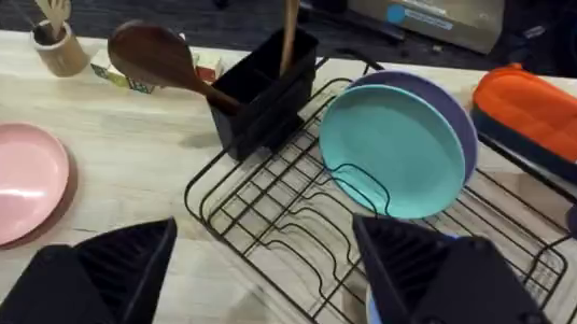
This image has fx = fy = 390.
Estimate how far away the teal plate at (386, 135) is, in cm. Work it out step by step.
Actual span ≈ 17.3 cm
Edge pixels: (323, 118), (461, 186)
Span in the image = √((461 - 323)² + (186 - 118)²) = 154 px
Depth = focal length × actual span / span in the image = 390 × 17.3 / 154 = 43.8 cm
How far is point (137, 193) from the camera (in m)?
0.525
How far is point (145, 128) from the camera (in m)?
0.566
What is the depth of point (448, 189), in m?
0.434
